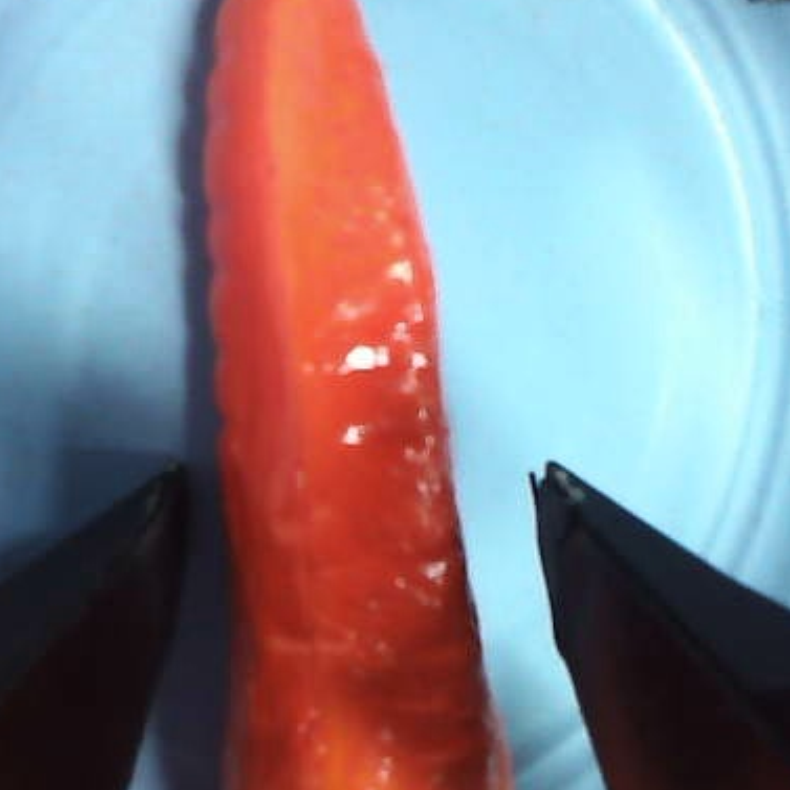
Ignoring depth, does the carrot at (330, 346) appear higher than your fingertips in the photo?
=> yes
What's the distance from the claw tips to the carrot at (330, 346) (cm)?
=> about 2.6 centimetres
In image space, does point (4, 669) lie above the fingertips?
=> no
